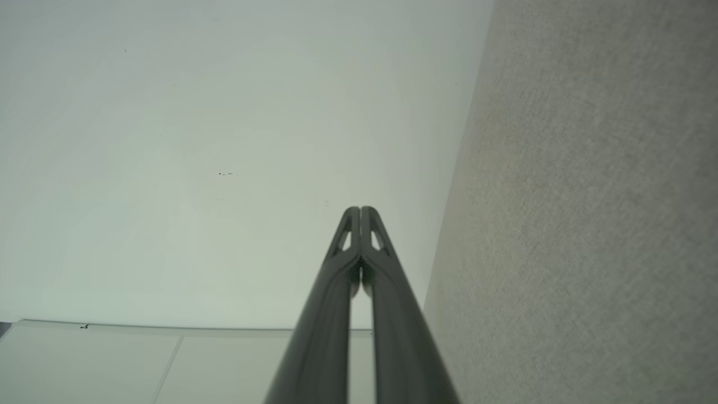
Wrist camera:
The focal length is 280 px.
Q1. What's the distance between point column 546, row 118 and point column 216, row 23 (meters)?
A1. ~0.565 m

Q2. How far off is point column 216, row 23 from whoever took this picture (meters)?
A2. About 0.493 m from the camera.

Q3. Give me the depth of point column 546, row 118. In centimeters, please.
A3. About 18.8 cm.

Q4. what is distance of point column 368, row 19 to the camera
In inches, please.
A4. That's 19.3 in.

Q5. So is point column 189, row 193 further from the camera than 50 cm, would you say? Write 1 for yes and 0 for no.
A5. 1

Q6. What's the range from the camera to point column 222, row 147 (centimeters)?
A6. Its depth is about 58.8 cm.

